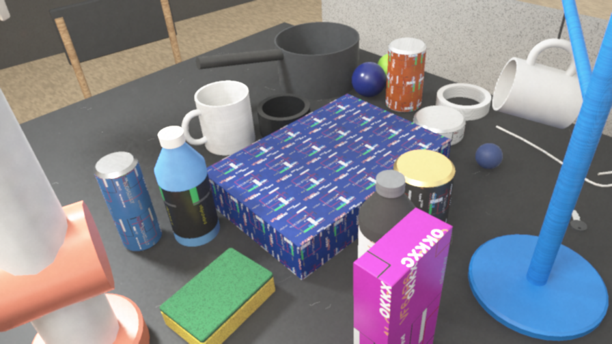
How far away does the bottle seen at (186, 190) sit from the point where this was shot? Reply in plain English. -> Its depth is about 605 mm.
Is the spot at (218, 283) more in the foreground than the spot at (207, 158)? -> Yes
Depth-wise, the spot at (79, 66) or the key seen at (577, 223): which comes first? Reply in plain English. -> The key seen at (577, 223), it seems.
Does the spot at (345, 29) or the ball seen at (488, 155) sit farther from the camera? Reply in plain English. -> The spot at (345, 29).
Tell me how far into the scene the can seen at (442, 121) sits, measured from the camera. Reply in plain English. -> Around 808 mm.
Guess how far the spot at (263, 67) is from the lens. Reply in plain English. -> The depth is 1096 mm.
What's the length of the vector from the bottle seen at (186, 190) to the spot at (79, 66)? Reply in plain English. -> About 1434 mm.
